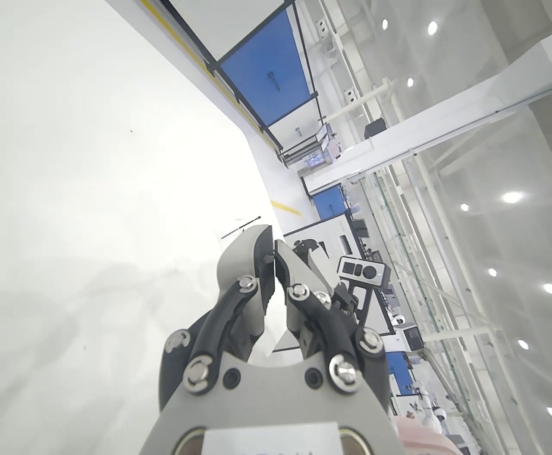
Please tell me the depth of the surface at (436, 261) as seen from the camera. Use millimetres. Its depth is about 3645 millimetres.
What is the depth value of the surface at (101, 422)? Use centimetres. About 13.3 centimetres.
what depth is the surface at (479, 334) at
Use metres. It's 3.275 metres away.
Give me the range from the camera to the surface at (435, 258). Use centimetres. Looks like 364.8 centimetres.
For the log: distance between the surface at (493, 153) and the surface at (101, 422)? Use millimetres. Approximately 4266 millimetres.
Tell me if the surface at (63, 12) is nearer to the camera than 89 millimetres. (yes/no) no
